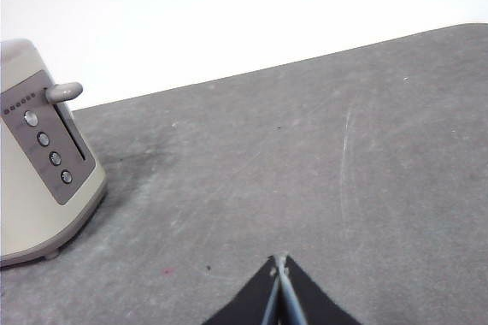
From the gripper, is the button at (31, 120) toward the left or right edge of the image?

left

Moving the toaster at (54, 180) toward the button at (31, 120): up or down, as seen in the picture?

up

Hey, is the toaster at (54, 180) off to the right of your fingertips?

no

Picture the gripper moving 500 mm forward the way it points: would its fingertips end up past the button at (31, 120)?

yes

